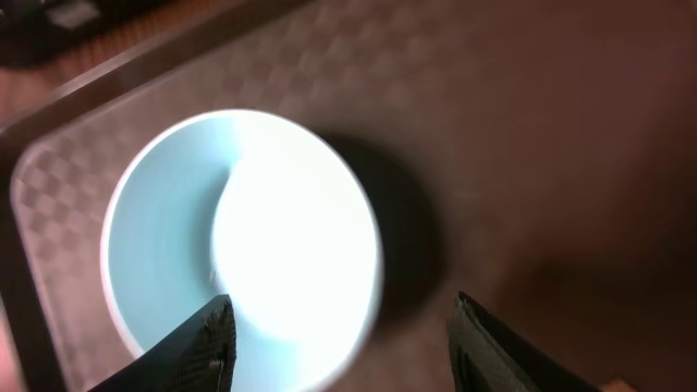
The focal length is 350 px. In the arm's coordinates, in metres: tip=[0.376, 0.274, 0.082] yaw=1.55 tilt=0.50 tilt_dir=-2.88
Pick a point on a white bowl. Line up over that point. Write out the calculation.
White bowl: pixel (223, 245)
Spot straight below the gripper: (371, 270)
Offset right in the picture ~ -0.075 m
Offset up in the picture ~ 0.011 m
Picture right, in the arm's axes = (cos(yaw), sin(yaw)) = (cos(1.55), sin(1.55)) = (0.021, 1.000)
Picture up, in the arm's axes = (-sin(yaw), cos(yaw)) = (-1.000, 0.021)
Move = offset right * picture right + offset up * picture up = -0.075 * (0.021, 1.000) + 0.011 * (-1.000, 0.021) = (-0.013, -0.075) m
New position = tip + move = (0.376, 0.274) + (-0.013, -0.075) = (0.363, 0.199) m
Distance to move = sqrt((-0.013)**2 + (-0.075)**2) = 0.076 m
Lined up already (within 0.02 m)? 0.076 >= 0.02, so no
